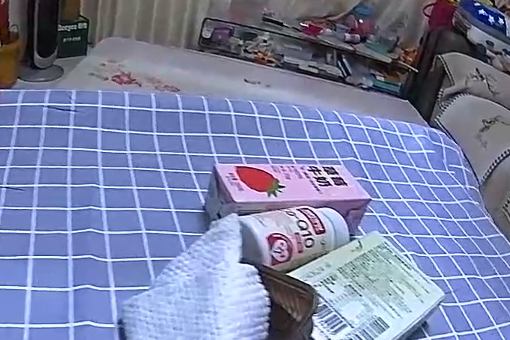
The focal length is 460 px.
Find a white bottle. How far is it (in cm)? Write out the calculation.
Location: (292, 235)
Edges: (291, 208), (299, 266)
Span in pixels = √((299 − 291)² + (266 − 208)²) = 59 px
Actual span ≈ 3.7 cm
Depth = focal length × actual span / span in pixels = 460 × 3.7 / 59 = 28.8 cm
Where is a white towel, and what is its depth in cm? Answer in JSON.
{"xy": [198, 332], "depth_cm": 21.0}
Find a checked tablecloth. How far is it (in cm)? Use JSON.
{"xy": [49, 265], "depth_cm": 28.4}
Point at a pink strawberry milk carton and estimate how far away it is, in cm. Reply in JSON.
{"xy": [284, 186], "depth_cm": 33.0}
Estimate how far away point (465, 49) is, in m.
1.957
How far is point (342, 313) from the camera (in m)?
0.251
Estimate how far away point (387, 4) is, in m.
2.447
